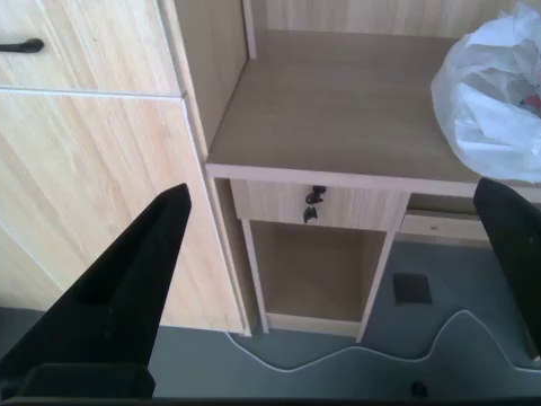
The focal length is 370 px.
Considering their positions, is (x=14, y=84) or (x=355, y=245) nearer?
(x=14, y=84)

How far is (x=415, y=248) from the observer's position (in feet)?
3.558

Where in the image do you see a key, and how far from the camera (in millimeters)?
(313, 205), 558 millimeters

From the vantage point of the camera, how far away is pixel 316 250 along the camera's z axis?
0.992 meters

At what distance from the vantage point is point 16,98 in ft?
1.561

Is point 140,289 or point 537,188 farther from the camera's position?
point 537,188

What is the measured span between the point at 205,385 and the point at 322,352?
0.296 m

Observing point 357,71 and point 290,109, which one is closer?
point 290,109

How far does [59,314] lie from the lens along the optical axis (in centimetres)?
8.4

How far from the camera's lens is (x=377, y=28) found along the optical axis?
2.371ft

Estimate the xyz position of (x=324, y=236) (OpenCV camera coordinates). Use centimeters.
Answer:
(15.2, 9.2, 101.8)

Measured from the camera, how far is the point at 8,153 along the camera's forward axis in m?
0.547

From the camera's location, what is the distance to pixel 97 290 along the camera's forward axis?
90 millimetres

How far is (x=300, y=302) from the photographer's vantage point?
2.988 feet

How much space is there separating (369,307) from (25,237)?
2.247 ft

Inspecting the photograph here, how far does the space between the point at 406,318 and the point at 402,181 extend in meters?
0.618

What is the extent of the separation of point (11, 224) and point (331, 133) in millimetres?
570

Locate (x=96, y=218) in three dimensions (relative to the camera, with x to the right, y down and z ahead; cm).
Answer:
(-28.2, 2.5, 62.9)

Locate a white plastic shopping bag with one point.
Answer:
[510, 96]
